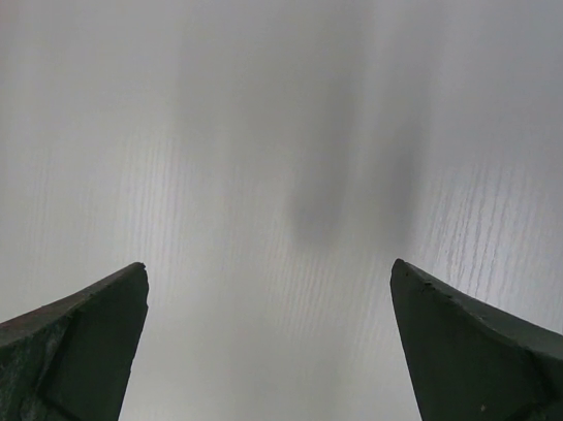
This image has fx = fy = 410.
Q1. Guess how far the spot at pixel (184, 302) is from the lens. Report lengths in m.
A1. 0.283 meters

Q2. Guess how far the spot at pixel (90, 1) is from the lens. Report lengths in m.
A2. 0.278 meters

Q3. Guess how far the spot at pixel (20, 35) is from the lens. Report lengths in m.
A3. 0.295 meters

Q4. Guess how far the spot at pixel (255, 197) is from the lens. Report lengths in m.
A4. 0.261 meters

